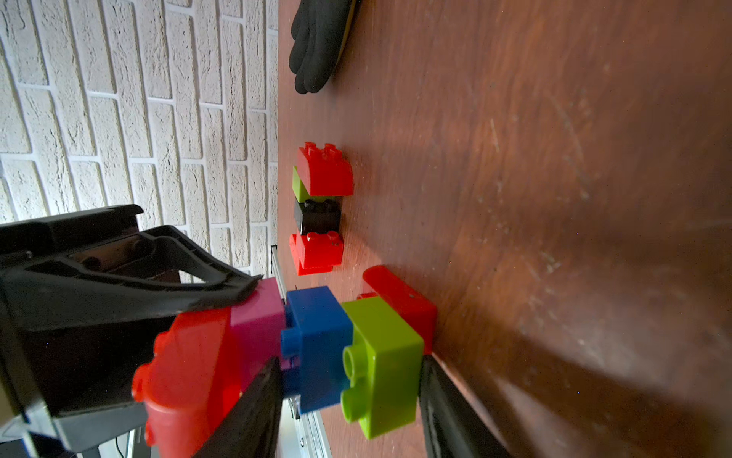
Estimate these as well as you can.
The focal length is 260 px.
The gripper's remaining advance to be level with the black glove at pixel (x=321, y=23) is thirteen centimetres.
The straight-line distance between the gripper tips and the lego at pixel (x=318, y=333) is two centimetres.
The side-to-side move that centers the gripper on the black glove at pixel (x=321, y=23) is two centimetres left.
To aim directly at the black glove at pixel (x=321, y=23), the end effector must shift, in its own camera frame, up.
From the end effector fingertips to the lime green brick at pixel (x=382, y=360) it is two centimetres.
